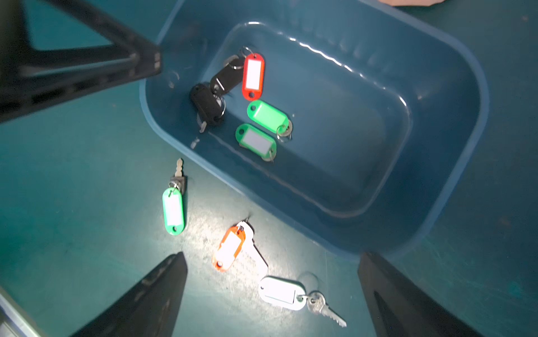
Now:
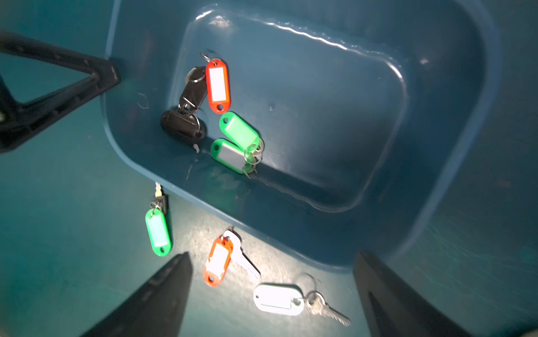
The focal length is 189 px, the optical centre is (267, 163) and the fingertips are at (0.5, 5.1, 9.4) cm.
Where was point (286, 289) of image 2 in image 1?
[290, 284]
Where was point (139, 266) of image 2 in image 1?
[148, 241]
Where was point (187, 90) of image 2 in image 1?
[222, 73]
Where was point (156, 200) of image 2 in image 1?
[176, 179]
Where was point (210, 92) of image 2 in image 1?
[245, 79]
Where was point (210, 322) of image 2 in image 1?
[212, 305]
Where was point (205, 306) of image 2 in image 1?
[209, 289]
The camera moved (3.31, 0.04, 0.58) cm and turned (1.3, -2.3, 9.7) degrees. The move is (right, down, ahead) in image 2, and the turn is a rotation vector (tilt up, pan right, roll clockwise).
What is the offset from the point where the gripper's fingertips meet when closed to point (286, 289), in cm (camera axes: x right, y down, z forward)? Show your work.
Match in image 1: (290, 284)
Lens distortion: small
With the camera's turn undone = (290, 284) rotated by (-1.3, 2.3, -9.7) degrees = (319, 285)
Disparity in x = 319 - 286 = 33 px
Pixels from centre = 319 - 267 = 52 px
Depth = (focal length * move right - pixels from centre * move ahead) / disparity = (189 * 3.31 - 52 * 0.58) / 33 = (625.59 - 30.16) / 33 = 595.43 / 33 = 18.0 cm
Right of the camera ≈ 1.8 cm
Down from the camera ≈ 11.2 cm
From the fingertips = (right, down, depth) - fingertips = (1.8, 11.2, 18.0) - (0.5, 5.1, 9.4) = (1.3, 6.1, 8.6) cm
Would closing now pinch that exact spot? no
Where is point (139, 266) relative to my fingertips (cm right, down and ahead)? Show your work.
Match in image 1: (148, 241)
Lens distortion: small
With the camera's turn undone = (148, 241) rotated by (-1.3, 2.3, -9.7) degrees = (172, 262)
Disparity in x = 172 - 139 = 33 px
Pixels from centre = 172 - 267 = -95 px
Depth = (focal length * move right - pixels from centre * move ahead) / disparity = (189 * 3.31 - (-95) * 0.58) / 33 = (625.59 - (-55.1)) / 33 = 680.69 / 33 = 20.6 cm
Right of the camera ≈ -14.0 cm
Down from the camera ≈ 10.6 cm
From the fingertips = (right, down, depth) - fingertips = (-14.0, 10.6, 20.6) - (0.5, 5.1, 9.4) = (-14.5, 5.5, 11.2) cm
Would closing now pinch that exact spot? no
